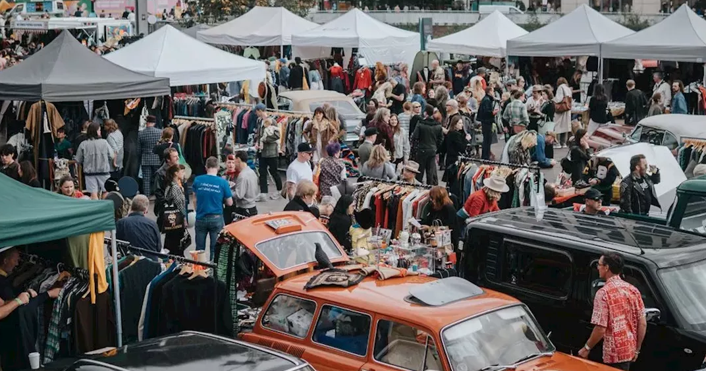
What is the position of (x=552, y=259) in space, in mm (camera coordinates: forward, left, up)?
(9363, -1856, -691)

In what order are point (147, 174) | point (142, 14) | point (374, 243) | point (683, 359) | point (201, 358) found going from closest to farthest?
point (201, 358)
point (683, 359)
point (374, 243)
point (147, 174)
point (142, 14)

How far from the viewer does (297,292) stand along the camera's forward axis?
8.56 meters

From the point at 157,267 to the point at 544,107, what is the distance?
1341 centimetres

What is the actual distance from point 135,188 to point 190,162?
522 centimetres

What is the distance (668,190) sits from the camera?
14280mm

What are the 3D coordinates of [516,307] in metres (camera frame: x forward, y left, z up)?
(8.19, -1.33, -0.99)

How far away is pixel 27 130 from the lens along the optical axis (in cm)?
1720

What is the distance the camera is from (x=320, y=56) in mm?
36864

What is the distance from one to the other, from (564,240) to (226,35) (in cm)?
2573

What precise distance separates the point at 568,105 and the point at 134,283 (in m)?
15.3

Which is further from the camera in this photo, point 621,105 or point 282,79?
point 282,79

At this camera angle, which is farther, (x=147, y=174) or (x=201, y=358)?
(x=147, y=174)

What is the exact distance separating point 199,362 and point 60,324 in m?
3.05

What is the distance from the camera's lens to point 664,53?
2480 cm

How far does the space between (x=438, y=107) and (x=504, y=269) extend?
11319 millimetres

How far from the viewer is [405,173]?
13451 millimetres

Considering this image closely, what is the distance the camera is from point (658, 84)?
25.5 meters

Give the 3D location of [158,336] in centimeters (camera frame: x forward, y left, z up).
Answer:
(986, 189, -146)

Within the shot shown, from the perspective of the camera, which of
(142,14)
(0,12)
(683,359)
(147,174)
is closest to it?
(683,359)

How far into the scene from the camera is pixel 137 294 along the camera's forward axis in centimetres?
1023

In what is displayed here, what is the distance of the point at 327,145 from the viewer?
54.9 ft
